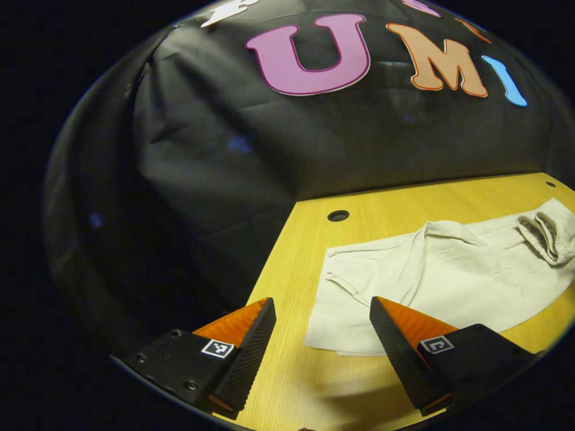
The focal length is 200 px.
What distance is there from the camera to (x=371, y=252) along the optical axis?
29.0cm

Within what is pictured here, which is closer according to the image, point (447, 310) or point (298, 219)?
point (447, 310)

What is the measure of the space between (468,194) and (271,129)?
0.577 metres

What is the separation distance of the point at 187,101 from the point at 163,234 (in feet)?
1.553

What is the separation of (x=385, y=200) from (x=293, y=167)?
0.273m

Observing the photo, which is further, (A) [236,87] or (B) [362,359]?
(A) [236,87]

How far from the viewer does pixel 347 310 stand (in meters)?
0.202

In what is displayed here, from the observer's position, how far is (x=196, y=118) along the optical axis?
427 mm

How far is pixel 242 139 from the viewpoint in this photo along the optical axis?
47.7 centimetres

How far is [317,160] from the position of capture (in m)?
0.501

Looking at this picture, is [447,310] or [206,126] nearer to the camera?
[447,310]

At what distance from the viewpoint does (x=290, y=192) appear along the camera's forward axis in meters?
0.577

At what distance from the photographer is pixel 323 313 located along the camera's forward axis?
0.691 feet

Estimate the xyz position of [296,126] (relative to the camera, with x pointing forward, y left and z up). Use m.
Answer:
(0.447, -0.013, 0.262)

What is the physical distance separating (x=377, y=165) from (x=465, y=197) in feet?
0.887

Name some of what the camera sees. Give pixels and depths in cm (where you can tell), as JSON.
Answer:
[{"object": "yellow wooden table", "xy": [298, 251], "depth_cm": 37.6}, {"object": "bunched waist", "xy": [547, 236]}]

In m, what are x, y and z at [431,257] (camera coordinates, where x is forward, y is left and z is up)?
(0.210, -0.202, -0.069)

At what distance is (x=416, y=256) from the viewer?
22.4 centimetres
